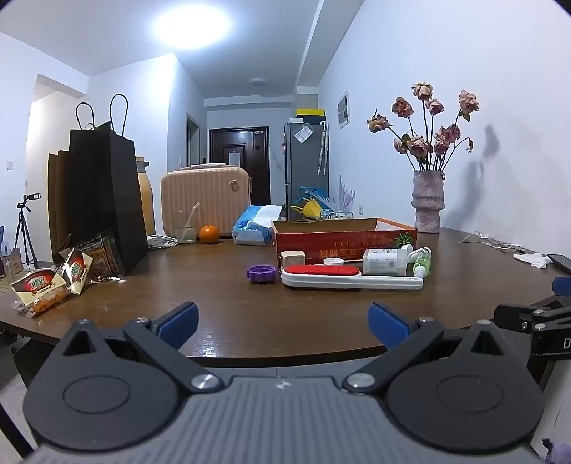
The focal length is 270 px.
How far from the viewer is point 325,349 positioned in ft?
0.849

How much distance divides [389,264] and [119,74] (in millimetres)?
3866

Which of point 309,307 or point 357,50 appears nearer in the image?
point 309,307

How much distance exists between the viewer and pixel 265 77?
12.254 feet

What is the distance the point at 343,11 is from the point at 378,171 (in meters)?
1.580

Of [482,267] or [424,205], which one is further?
[424,205]

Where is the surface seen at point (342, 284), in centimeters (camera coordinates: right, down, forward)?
(9.1, 7.4, 41.3)

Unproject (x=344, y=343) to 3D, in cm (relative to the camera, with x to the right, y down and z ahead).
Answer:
(6.4, 11.4, 26.9)

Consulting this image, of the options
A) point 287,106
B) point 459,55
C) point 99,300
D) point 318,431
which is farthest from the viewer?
point 287,106

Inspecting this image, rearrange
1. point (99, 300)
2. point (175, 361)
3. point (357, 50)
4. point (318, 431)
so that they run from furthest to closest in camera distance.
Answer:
point (357, 50) > point (99, 300) > point (175, 361) > point (318, 431)

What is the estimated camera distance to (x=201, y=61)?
2.952m

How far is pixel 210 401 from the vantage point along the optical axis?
0.050m

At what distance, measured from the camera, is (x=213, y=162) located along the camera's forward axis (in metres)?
4.988

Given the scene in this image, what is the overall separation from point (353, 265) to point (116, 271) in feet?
1.623

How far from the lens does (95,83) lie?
250.8 centimetres

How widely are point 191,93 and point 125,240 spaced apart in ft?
13.230

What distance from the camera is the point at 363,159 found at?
2.183 meters

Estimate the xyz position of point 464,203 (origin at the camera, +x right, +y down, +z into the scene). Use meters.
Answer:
(0.770, -0.146, 0.952)

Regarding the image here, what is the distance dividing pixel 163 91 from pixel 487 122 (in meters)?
3.254

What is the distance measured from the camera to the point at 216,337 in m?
0.285

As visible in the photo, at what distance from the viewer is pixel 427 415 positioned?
4.2 centimetres

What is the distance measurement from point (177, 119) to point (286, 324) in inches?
138.88

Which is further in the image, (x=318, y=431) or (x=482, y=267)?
(x=482, y=267)
